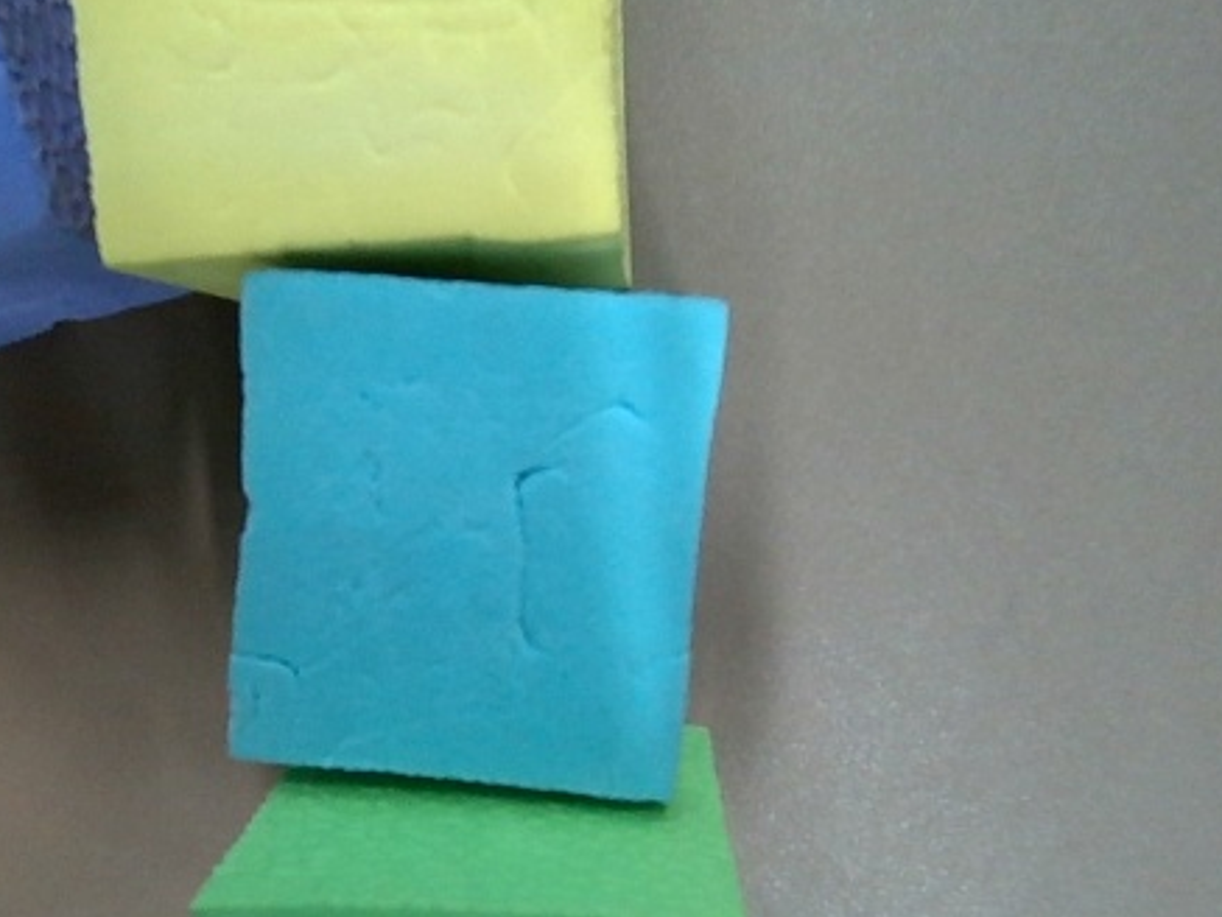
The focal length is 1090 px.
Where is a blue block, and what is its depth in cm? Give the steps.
Position in the image: (473, 468)
Opposite edges: (449, 777), (487, 287)
Apparent size = √((487 - 449)² + (777 - 287)²) = 491 px
True size ≈ 6.0 cm
Distance = focal length · true size / apparent size = 1090 · 6.0 / 491 = 13.3 cm
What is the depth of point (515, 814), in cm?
13.9
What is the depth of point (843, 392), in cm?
18.0
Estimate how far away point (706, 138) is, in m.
0.174
